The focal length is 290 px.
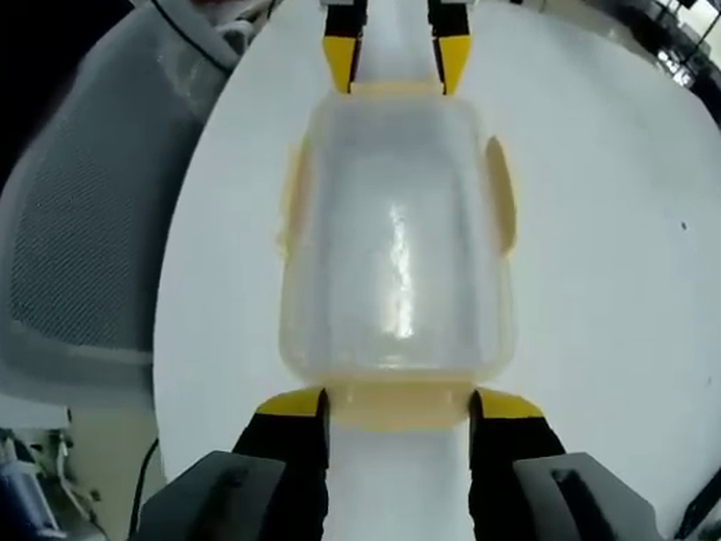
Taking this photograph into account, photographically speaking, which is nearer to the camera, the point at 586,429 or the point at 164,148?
the point at 586,429

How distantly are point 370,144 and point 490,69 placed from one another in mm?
206

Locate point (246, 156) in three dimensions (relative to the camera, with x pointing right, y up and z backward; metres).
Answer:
(-0.109, 0.104, -0.242)

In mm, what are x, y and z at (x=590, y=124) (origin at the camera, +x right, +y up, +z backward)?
(266, 174, -232)

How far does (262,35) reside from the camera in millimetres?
314

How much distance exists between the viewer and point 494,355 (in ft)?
0.563

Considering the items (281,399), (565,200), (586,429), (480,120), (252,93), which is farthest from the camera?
(252,93)

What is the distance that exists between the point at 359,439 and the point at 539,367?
13.8cm

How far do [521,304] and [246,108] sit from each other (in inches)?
12.71

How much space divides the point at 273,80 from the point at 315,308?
266mm

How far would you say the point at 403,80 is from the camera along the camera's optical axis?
25.4 centimetres

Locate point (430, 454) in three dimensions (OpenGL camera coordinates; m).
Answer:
(0.044, -0.126, -0.167)

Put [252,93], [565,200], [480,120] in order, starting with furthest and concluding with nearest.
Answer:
[252,93] → [480,120] → [565,200]

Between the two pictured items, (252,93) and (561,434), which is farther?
(252,93)

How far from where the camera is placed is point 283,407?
0.302ft

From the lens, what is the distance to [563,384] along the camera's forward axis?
169 millimetres

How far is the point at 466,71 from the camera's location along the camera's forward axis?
0.258 metres

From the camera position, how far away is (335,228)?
0.190m

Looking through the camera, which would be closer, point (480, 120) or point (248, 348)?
point (248, 348)

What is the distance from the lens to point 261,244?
21.6 centimetres

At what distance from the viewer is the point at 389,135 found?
21.0cm

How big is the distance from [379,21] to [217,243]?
364 mm

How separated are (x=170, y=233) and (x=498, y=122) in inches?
12.98
